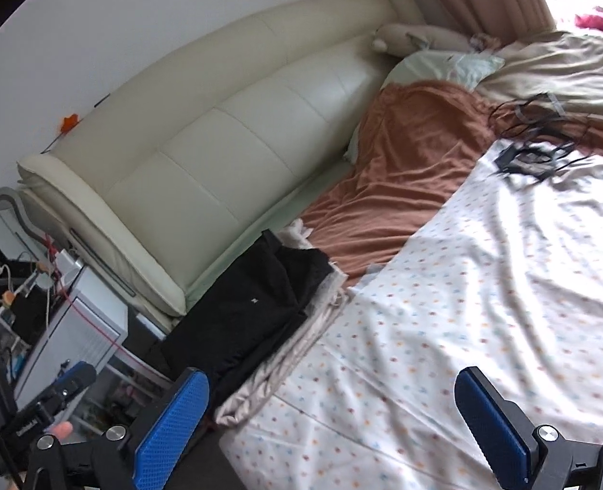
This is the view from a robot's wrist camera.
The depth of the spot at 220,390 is 36.2 cm.
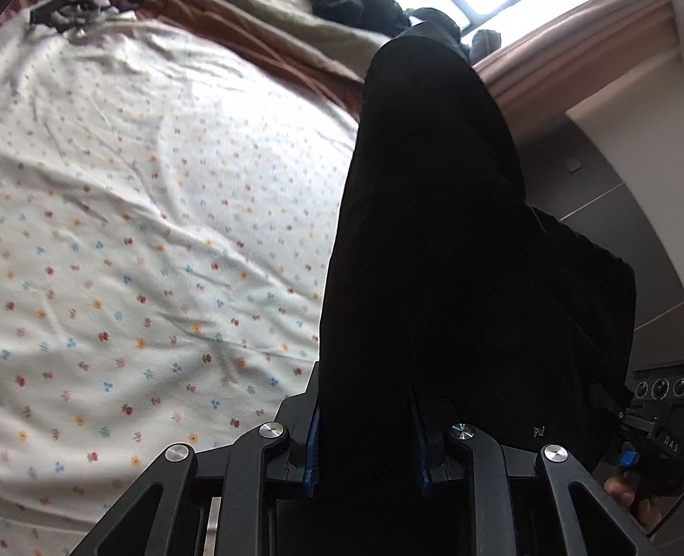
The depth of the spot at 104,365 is 17.0 cm.
